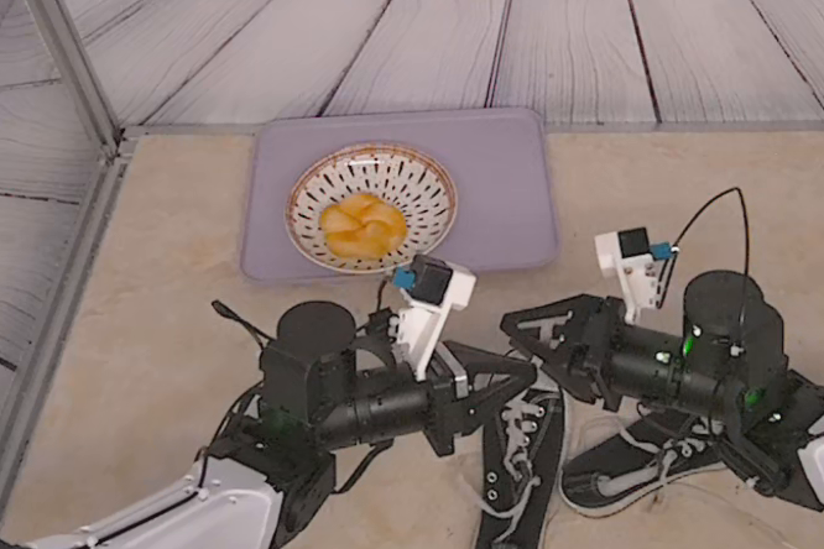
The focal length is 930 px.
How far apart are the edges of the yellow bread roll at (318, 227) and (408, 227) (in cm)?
10.5
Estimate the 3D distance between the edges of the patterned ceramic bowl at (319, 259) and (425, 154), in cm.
18.7
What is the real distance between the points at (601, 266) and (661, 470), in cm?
22.1
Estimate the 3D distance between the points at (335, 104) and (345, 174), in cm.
13.4
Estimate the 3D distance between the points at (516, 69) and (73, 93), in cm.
56.2
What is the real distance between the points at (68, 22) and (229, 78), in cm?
19.7
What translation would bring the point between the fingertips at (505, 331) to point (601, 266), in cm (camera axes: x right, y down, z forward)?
8.1, -5.6, -0.3
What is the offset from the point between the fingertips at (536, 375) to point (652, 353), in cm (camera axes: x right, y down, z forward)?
8.8, -2.8, -5.6
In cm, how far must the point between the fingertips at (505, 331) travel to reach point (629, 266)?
11.8
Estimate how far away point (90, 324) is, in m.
1.06
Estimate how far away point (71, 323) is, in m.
1.07
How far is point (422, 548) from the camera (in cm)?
88.0
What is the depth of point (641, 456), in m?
0.91
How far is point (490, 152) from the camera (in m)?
1.21
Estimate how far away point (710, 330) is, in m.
0.65
